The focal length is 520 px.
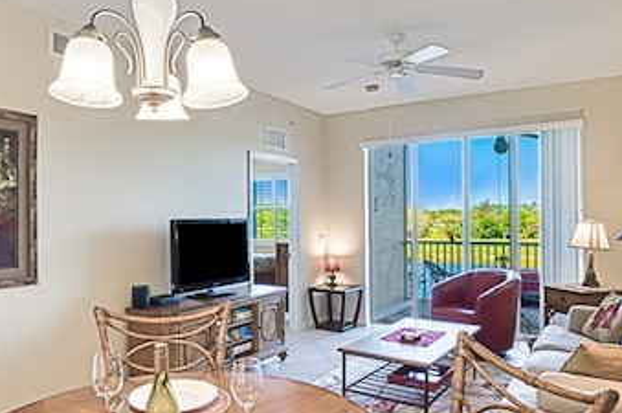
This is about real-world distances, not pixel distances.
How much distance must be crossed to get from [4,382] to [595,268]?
207 inches

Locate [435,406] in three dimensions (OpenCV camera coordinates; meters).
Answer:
(0.86, 1.41, 3.75)

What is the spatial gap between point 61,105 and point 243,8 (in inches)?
55.4

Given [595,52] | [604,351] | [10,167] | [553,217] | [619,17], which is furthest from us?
[553,217]

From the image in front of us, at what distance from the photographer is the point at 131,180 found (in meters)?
3.97

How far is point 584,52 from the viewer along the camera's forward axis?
4650 mm

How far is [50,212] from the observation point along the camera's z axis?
3.32m

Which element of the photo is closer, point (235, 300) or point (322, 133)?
point (235, 300)

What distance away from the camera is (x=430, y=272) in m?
6.66

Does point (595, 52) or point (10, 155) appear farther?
point (595, 52)

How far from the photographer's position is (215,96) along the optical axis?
159 cm

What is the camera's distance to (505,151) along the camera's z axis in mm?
6201

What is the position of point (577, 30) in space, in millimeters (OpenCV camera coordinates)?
(1932, -1293, 4103)

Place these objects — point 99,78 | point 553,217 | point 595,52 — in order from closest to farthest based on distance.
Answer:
1. point 99,78
2. point 595,52
3. point 553,217

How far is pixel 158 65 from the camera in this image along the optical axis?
1540 mm

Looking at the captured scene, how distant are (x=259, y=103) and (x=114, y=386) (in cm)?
452

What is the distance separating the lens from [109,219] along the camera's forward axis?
3768 millimetres

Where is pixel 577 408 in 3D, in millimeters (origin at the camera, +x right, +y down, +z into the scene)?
(1161, 896, 2420)

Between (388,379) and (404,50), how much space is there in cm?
253

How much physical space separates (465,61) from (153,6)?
375 centimetres

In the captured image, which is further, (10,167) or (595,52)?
(595,52)

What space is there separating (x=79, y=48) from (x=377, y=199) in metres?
5.58

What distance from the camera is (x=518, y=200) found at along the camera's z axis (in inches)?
240
